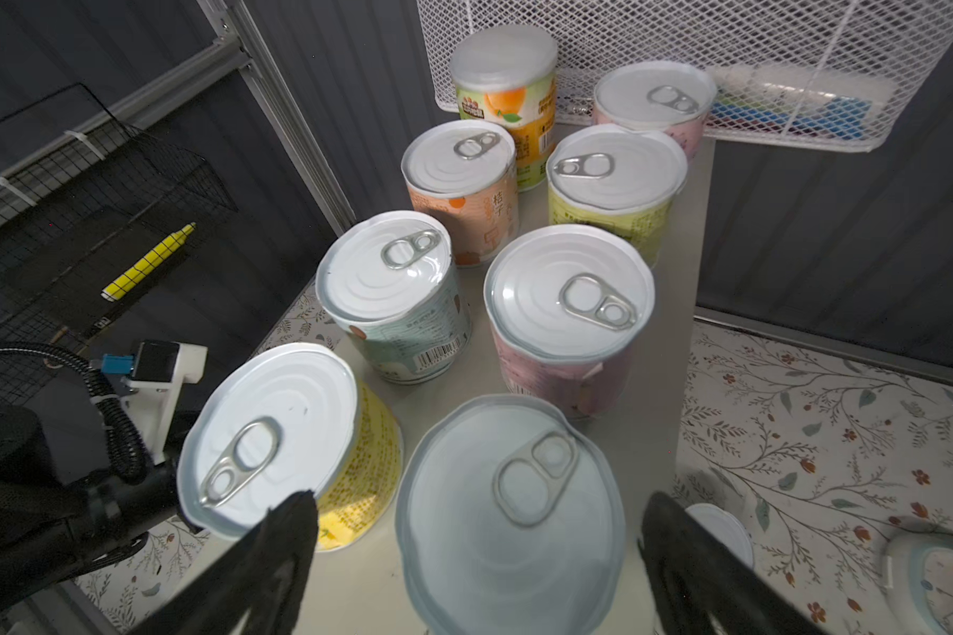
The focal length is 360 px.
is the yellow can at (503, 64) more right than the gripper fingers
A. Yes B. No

A.

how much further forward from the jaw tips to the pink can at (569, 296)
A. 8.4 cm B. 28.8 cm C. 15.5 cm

A.

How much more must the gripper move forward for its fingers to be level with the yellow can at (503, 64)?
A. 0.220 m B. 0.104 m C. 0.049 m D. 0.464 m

A.

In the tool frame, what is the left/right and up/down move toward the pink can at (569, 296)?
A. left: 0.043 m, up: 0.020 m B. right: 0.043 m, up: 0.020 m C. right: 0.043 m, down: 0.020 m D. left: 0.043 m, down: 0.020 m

B.

